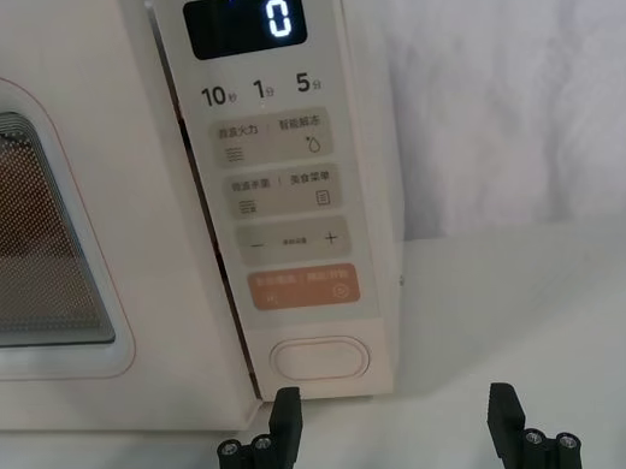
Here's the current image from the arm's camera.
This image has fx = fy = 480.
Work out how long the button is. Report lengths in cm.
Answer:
About 5.6 cm
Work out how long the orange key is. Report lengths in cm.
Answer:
About 5.8 cm
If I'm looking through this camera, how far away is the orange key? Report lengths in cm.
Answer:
About 25.0 cm
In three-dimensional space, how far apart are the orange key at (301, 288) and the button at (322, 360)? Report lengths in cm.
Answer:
About 4.6 cm
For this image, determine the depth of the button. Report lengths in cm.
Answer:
About 26.7 cm
